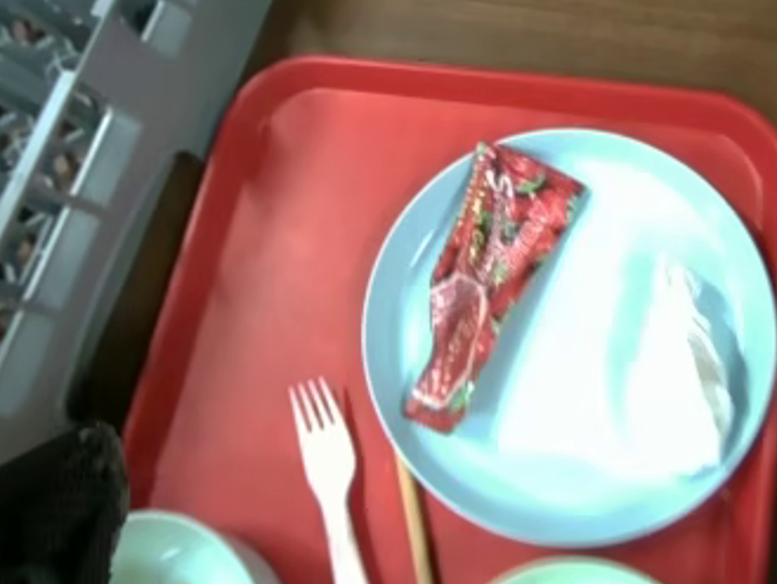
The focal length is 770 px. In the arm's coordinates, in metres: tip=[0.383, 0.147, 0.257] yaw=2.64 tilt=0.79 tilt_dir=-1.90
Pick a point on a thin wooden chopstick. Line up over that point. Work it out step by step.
Thin wooden chopstick: at (407, 478)
Going straight down, the gripper lands at: (591, 457)
Offset right in the image ≈ -0.084 m
Offset up in the image ≈ -0.011 m
Image right, in the arm's axes = (cos(yaw), sin(yaw)) = (cos(2.64), sin(2.64)) = (-0.877, 0.481)
Image up, in the arm's axes = (-sin(yaw), cos(yaw)) = (-0.481, -0.877)
Move = offset right * image right + offset up * image up = -0.084 * (-0.877, 0.481) + (-0.011) * (-0.481, -0.877) = (0.079, -0.031) m
Goal = tip + move = (0.383, 0.147) + (0.079, -0.031) = (0.462, 0.116) m
Length of the move = sqrt(0.079^2 + (-0.031)^2) = 0.085 m
Lined up before the move (within 0.02 m)? 0.085 >= 0.02, so no
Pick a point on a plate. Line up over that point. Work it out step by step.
Plate: at (516, 474)
Going straight down, the gripper lands at: (591, 457)
Offset right in the image ≈ -0.034 m
Offset up in the image ≈ -0.007 m
Image right, in the arm's axes = (cos(yaw), sin(yaw)) = (cos(2.64), sin(2.64)) = (-0.877, 0.481)
Image up, in the arm's axes = (-sin(yaw), cos(yaw)) = (-0.481, -0.877)
Move = offset right * image right + offset up * image up = -0.034 * (-0.877, 0.481) + (-0.007) * (-0.481, -0.877) = (0.033, -0.010) m
Goal = tip + move = (0.383, 0.147) + (0.033, -0.010) = (0.416, 0.137) m
Length of the move = sqrt(0.033^2 + (-0.010)^2) = 0.034 m
Lined up before the move (within 0.02 m)? 0.034 >= 0.02, so no
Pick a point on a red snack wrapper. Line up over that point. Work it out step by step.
Red snack wrapper: at (523, 195)
Going straight down, the gripper lands at: (591, 457)
Offset right in the image ≈ -0.029 m
Offset up in the image ≈ 0.119 m
Image right, in the arm's axes = (cos(yaw), sin(yaw)) = (cos(2.64), sin(2.64)) = (-0.877, 0.481)
Image up, in the arm's axes = (-sin(yaw), cos(yaw)) = (-0.481, -0.877)
Move = offset right * image right + offset up * image up = -0.029 * (-0.877, 0.481) + 0.119 * (-0.481, -0.877) = (-0.032, -0.118) m
Goal = tip + move = (0.383, 0.147) + (-0.032, -0.118) = (0.351, 0.029) m
Length of the move = sqrt((-0.032)^2 + (-0.118)^2) = 0.122 m
Lined up before the move (within 0.02 m)? 0.122 >= 0.02, so no
